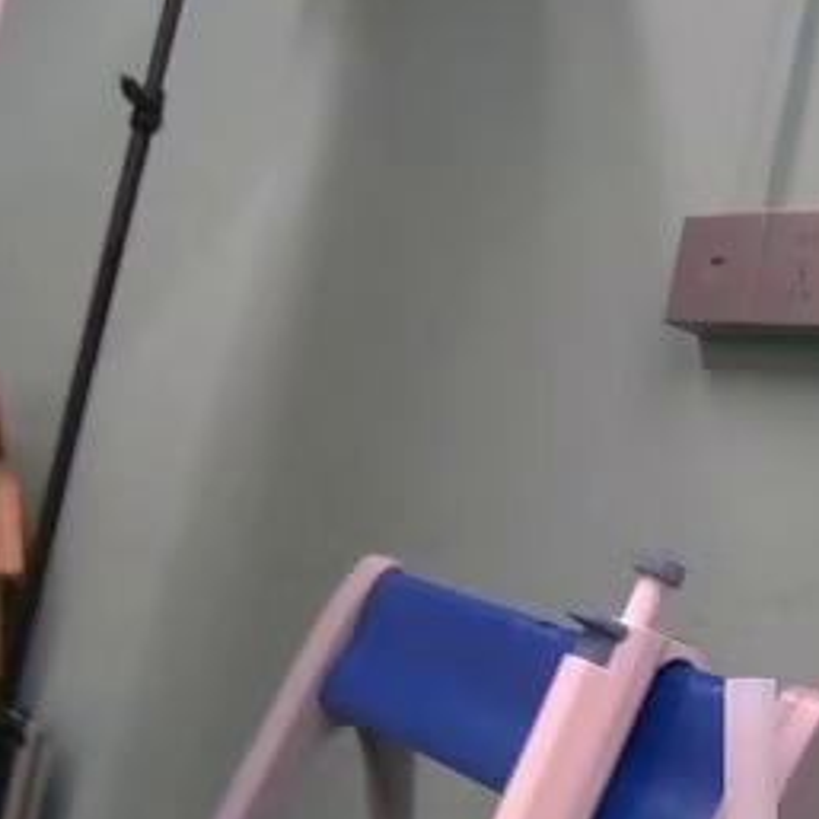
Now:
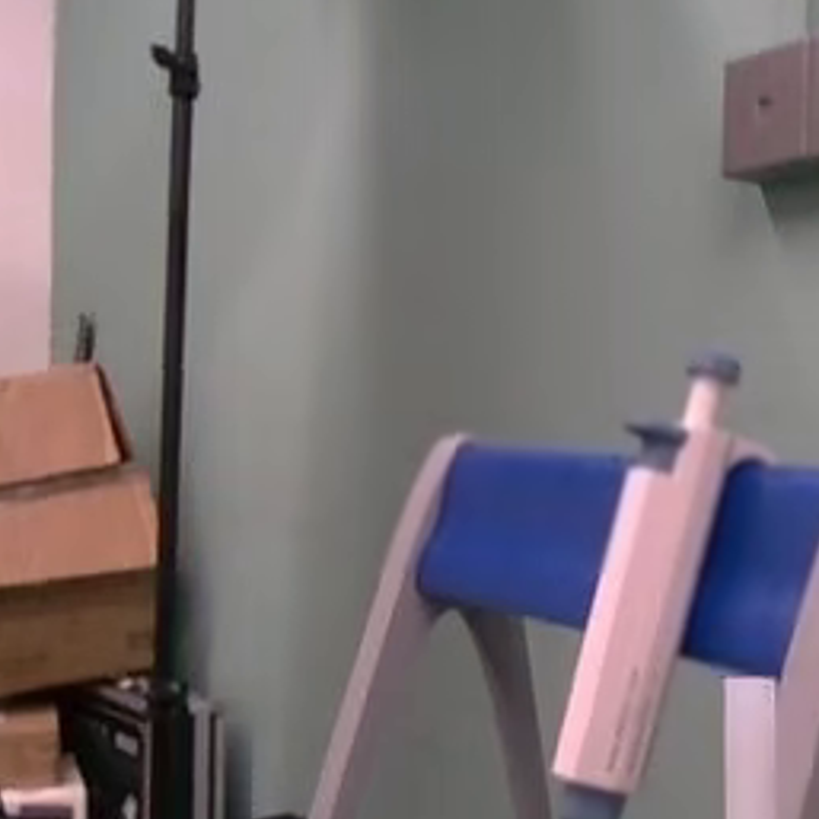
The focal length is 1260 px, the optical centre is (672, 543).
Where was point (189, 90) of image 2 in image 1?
[150, 125]
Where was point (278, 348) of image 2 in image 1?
[182, 379]
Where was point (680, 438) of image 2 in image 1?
[619, 634]
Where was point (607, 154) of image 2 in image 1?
[553, 269]
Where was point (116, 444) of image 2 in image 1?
out of view
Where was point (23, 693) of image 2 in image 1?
out of view
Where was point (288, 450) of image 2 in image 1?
[172, 483]
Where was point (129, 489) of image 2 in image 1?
out of view
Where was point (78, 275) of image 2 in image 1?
out of view
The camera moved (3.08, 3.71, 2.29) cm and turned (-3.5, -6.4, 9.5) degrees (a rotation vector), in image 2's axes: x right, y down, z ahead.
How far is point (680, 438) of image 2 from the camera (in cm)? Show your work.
Same point in image 1: (619, 634)
Lens distortion: small
Without the rotation = (619, 634) rotated by (3.5, 6.4, -9.5) degrees = (769, 553)
Parallax in y = 553 - 438 = 115 px
Pixels from centre = 553 - 543 = 10 px
Depth = (focal length · move down - pixels from centre · move ahead) / parallax = (1260 · 3.71 - 10 · 2.29) / 115 = (4674.6 - 22.9) / 115 = 4651.7 / 115 = 40.4 cm
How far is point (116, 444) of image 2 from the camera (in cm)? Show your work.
Same point in image 1: out of view, so can't triangulate
Estimated depth ≈ 181.3 cm
